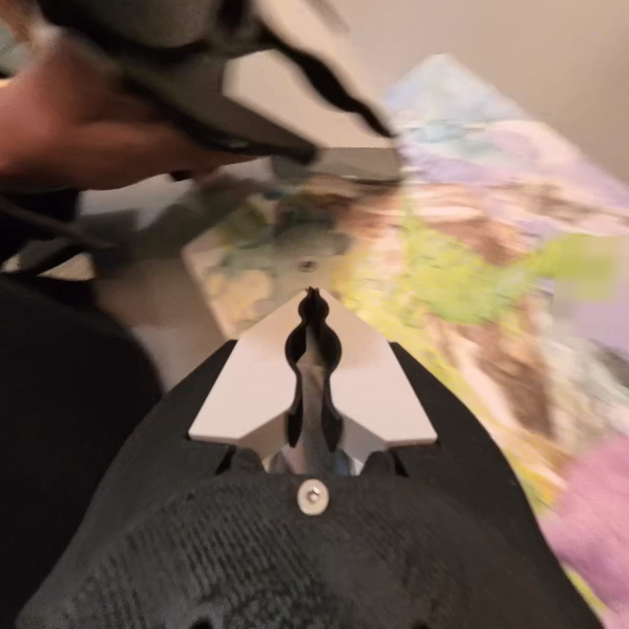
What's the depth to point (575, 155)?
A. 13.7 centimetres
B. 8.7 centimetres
A
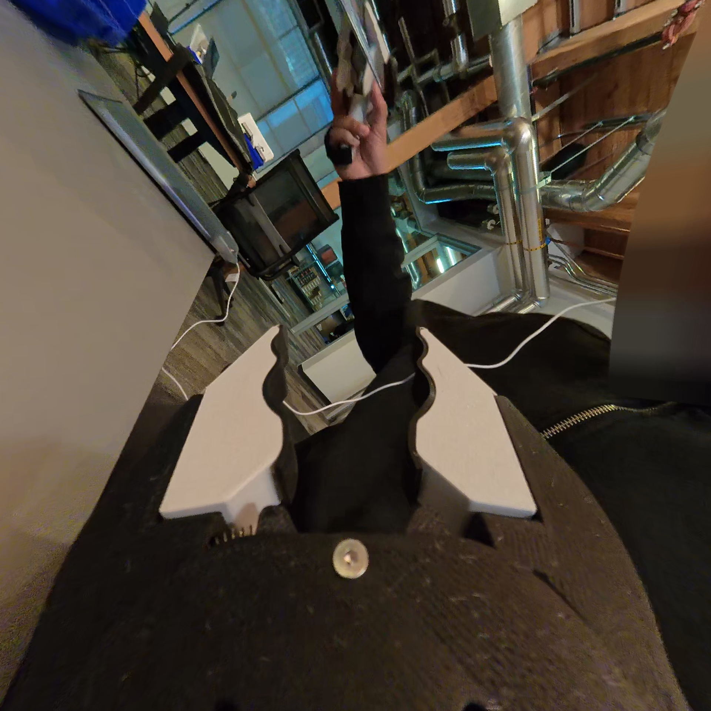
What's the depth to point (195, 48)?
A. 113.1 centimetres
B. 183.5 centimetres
B
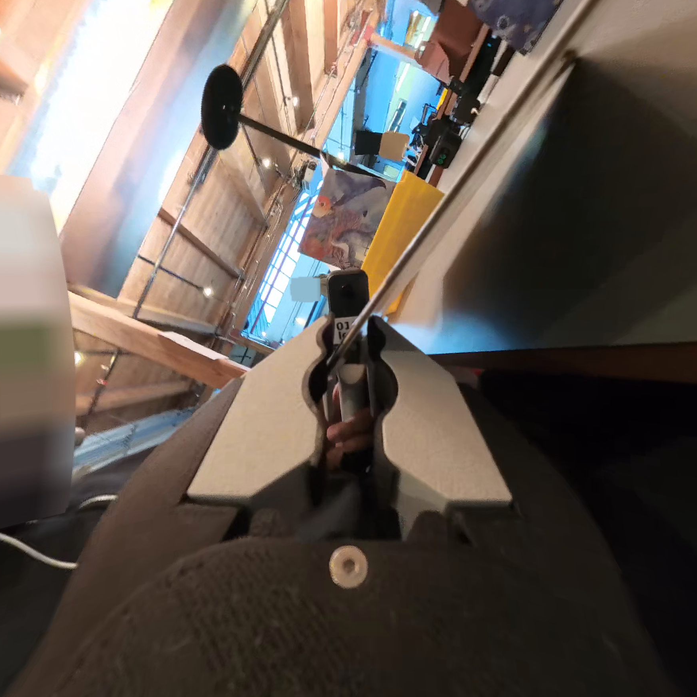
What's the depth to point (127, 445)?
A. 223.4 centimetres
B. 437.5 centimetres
B
